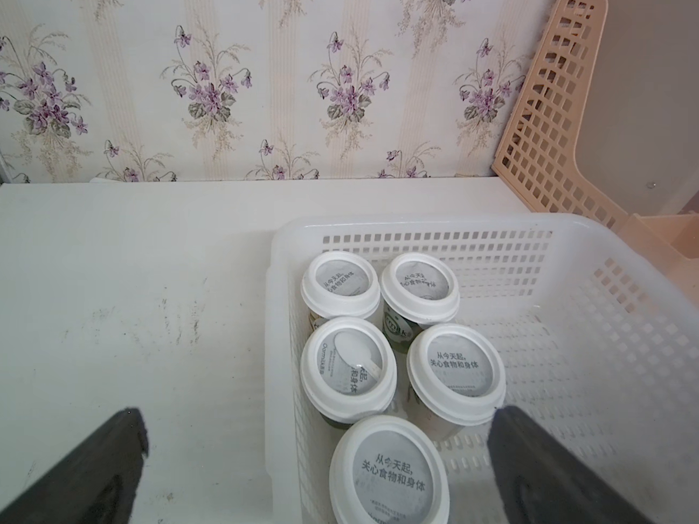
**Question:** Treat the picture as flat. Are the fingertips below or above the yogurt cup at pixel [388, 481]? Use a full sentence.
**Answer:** In the picture, the fingertips are above the yogurt cup at pixel [388, 481].

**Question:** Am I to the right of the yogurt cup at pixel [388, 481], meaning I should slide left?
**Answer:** No

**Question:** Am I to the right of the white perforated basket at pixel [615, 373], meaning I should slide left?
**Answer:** No

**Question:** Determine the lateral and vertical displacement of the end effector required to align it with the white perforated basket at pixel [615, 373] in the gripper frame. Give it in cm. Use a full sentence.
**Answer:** It's 28.1 cm to the right and 19.0 cm down in the gripper's frame.

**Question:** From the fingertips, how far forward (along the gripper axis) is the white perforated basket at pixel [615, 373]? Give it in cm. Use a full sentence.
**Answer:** The fingertips would draw even with the white perforated basket at pixel [615, 373] after a forward move of 18.3 cm.

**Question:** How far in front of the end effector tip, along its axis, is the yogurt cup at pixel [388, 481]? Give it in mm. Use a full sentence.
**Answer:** The along-axis distance from the fingertips to the yogurt cup at pixel [388, 481] works out to 66 mm.

